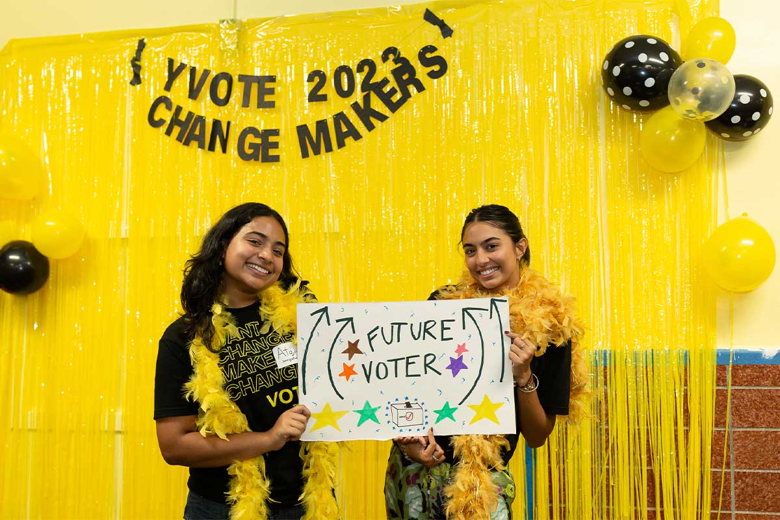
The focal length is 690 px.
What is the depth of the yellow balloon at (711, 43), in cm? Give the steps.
Endpoints: (683, 42), (736, 42)
True size ≈ 22.8 cm
Size in pixels = 736 - 683 = 53 px
Distance from the camera = focal length · true size / size in pixels = 690 · 22.8 / 53 = 296.8 cm
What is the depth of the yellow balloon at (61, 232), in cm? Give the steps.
Endpoints: (30, 235), (85, 235)
True size ≈ 27.5 cm
Size in pixels = 85 - 30 = 55 px
Distance from the camera = focal length · true size / size in pixels = 690 · 27.5 / 55 = 345.0 cm
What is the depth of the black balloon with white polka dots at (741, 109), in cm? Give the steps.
Endpoints: (760, 80), (724, 140)
True size ≈ 30.0 cm
Size in pixels = √((760 - 724)² + (140 - 80)²) = 70 px
Distance from the camera = focal length · true size / size in pixels = 690 · 30.0 / 70 = 295.7 cm
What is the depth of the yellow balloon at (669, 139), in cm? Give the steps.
Endpoints: (669, 106), (669, 173)
True size ≈ 29.5 cm
Size in pixels = 173 - 106 = 67 px
Distance from the camera = focal length · true size / size in pixels = 690 · 29.5 / 67 = 303.8 cm
